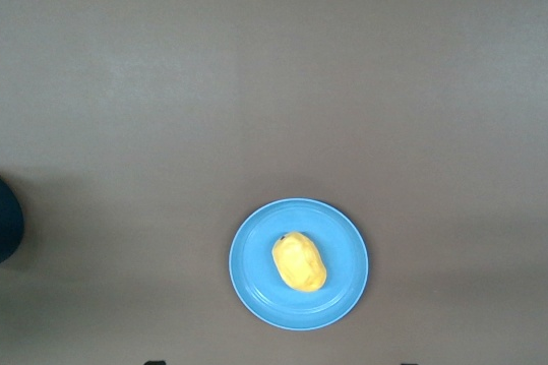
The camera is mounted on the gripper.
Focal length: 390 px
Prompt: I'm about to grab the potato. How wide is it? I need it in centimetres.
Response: About 5.9 cm.

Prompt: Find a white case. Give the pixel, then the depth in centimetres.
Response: Not in view.

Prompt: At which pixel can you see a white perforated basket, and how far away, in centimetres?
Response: Not found.

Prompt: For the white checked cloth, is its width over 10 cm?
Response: Not in this picture.

